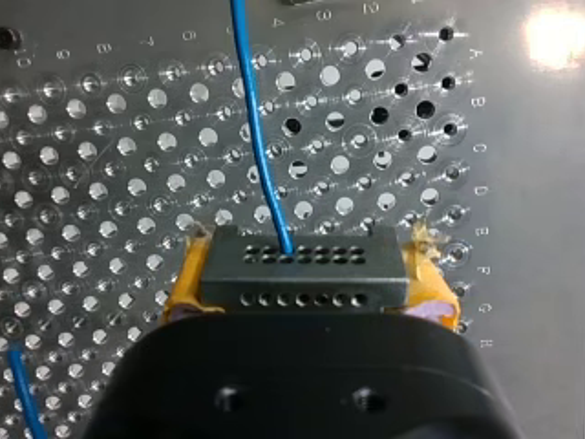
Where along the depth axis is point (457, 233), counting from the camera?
0.260m.
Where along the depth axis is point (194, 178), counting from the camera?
0.266m.
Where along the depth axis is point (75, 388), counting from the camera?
0.315m.
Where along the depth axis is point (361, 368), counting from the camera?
0.076m.
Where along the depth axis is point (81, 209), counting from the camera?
0.280m.
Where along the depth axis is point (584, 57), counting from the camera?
0.229m.
